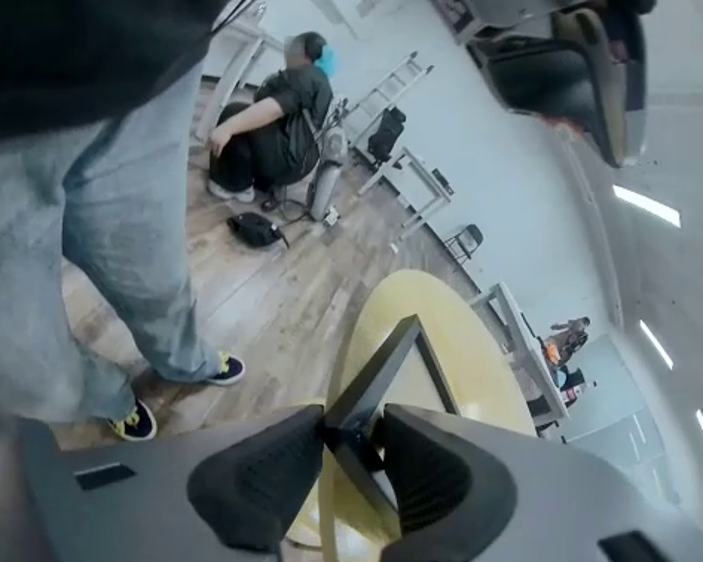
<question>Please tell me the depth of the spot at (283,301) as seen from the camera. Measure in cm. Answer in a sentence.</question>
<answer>The camera is separated from the spot at (283,301) by 107.3 cm.</answer>
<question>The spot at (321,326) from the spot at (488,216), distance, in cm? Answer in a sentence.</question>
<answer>The spot at (321,326) and the spot at (488,216) sit about 404.3 cm from each other.</answer>
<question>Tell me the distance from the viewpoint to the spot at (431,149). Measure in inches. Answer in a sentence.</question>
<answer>From the viewpoint of this photo, the spot at (431,149) is 140.5 in away.</answer>
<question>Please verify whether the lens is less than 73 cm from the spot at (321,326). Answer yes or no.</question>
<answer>No.</answer>
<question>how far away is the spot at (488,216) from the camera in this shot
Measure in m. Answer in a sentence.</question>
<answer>The range from the camera to the spot at (488,216) is 3.777 m.</answer>
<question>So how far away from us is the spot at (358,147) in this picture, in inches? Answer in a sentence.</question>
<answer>Seen from the camera, the spot at (358,147) lies at a depth of 149.8 in.</answer>
